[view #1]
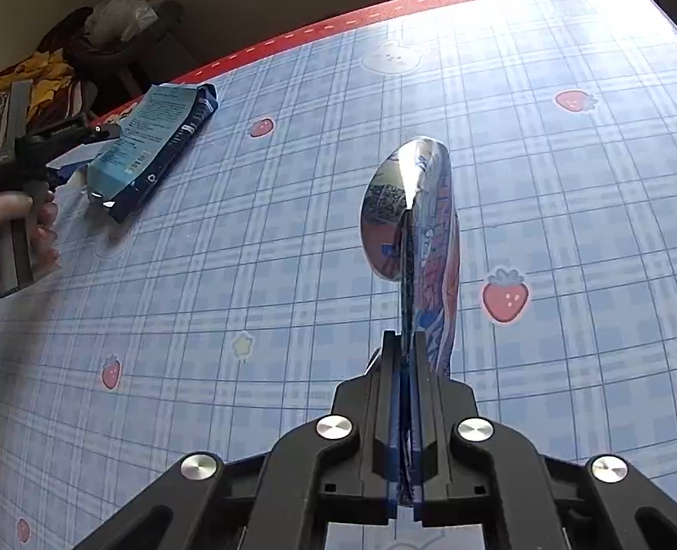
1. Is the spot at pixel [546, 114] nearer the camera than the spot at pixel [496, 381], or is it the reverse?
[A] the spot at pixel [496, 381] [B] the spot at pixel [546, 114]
A
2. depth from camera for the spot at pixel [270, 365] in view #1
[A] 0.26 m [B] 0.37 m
A
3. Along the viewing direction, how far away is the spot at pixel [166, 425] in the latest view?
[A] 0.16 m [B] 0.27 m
B
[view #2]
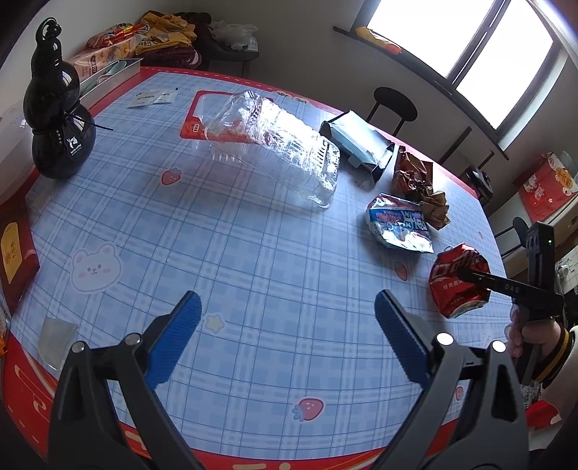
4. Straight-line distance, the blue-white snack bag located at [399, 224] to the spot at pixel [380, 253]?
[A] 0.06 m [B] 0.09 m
A
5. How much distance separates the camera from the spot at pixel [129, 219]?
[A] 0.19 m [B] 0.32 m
A
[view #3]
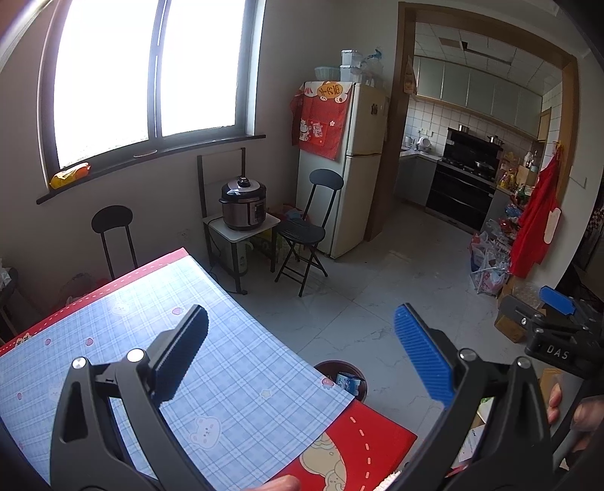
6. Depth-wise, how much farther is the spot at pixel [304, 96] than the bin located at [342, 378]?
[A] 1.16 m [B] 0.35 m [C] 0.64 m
C
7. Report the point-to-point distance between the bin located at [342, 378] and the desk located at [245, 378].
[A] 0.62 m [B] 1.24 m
A
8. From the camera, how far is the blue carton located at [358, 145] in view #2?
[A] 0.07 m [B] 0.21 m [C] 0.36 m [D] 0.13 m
C
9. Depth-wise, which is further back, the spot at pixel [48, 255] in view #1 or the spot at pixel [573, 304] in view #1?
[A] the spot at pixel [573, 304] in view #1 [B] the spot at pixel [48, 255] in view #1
B
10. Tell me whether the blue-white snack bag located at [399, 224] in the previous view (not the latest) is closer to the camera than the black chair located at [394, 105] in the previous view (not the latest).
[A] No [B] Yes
B
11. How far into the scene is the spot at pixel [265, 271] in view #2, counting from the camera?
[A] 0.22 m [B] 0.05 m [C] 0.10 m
A
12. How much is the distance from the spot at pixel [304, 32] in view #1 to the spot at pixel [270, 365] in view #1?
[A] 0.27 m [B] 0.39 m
B
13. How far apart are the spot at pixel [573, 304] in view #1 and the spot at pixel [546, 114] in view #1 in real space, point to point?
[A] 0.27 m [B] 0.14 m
B
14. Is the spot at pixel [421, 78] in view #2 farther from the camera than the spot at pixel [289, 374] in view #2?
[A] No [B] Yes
B
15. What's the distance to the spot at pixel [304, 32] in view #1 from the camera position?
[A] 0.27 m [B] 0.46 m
B
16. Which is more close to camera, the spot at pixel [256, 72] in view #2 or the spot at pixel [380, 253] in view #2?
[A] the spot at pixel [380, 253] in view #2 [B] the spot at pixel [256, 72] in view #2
A
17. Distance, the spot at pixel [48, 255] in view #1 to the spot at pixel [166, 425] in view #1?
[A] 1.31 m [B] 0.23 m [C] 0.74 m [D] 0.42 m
B
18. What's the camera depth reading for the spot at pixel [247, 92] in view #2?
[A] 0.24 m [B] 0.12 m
A
